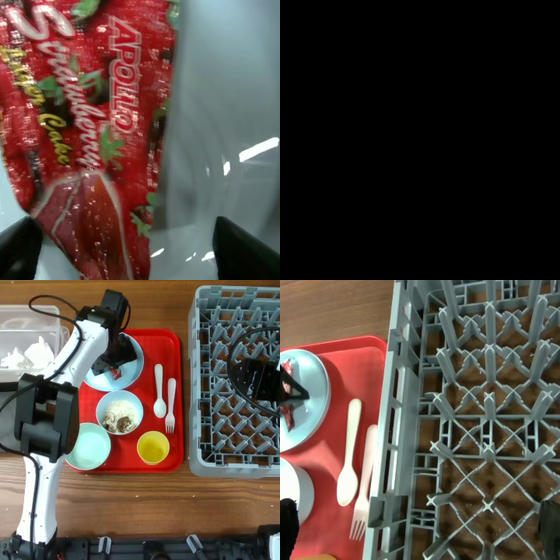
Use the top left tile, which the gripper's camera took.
- how far left or right do the fingers have to go to be in line with the plate near (267, 117)
- 2 in to the right.
- Is the red-and-white wrapper near (85, 140) on the left or right of the gripper as seen in the photo?
- Left.
